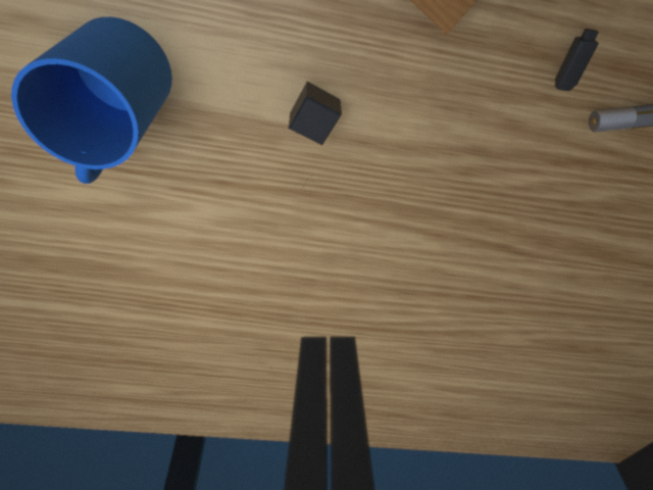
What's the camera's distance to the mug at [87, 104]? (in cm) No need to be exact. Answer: 33 cm
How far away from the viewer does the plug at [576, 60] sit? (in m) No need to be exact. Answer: 0.33 m
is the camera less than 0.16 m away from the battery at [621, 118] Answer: No
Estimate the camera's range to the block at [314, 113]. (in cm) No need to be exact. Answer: 33 cm
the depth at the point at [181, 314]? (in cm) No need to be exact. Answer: 54 cm
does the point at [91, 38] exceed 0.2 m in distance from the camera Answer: Yes
